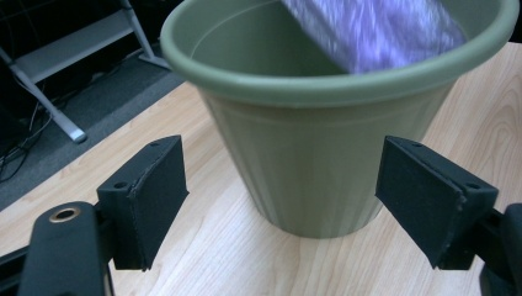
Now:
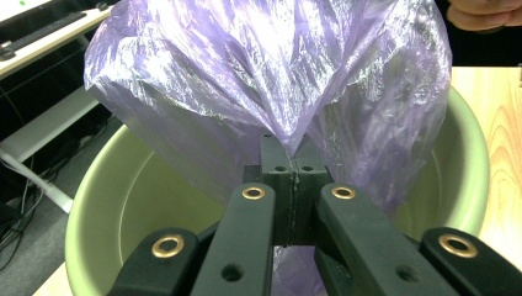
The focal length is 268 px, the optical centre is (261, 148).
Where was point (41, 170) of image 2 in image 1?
[51, 97]
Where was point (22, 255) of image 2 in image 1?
[27, 171]
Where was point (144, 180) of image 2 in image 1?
[205, 46]
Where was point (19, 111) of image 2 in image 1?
[36, 31]
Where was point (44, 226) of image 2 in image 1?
[50, 148]
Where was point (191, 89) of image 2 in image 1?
out of view
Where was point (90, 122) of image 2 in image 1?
[103, 60]
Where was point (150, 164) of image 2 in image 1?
[211, 35]
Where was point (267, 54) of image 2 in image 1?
out of view
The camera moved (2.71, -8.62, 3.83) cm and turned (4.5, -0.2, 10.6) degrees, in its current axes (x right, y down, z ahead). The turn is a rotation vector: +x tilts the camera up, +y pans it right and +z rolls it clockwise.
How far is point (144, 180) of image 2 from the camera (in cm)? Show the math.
In image 1: (205, 46)
Lens distortion: small
Without the rotation = (205, 46) rotated by (-4.5, 0.2, -10.6) degrees = (192, 81)
Parallax in y = 81 − 180 = -99 px
Pixels from centre = 81 − 148 = -67 px
Depth = (focal length × move down − pixels from centre × move ahead) / parallax = (268 × (-8.62) − (-67) × 3.83) / (-99) = (-2310.16 − (-256.61)) / (-99) = -2053.55 / (-99) = 20.7 cm
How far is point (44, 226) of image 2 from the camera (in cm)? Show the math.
In image 1: (50, 148)
Lens distortion: small
Without the rotation = (50, 148) rotated by (-4.5, 0.2, -10.6) degrees = (55, 208)
Parallax in y = 208 − 226 = -18 px
Pixels from centre = 208 − 148 = 60 px
Depth = (focal length × move down − pixels from centre × move ahead) / parallax = (268 × (-8.62) − 60 × 3.83) / (-18) = (-2310.16 − 229.8) / (-18) = -2539.96 / (-18) = 141.1 cm
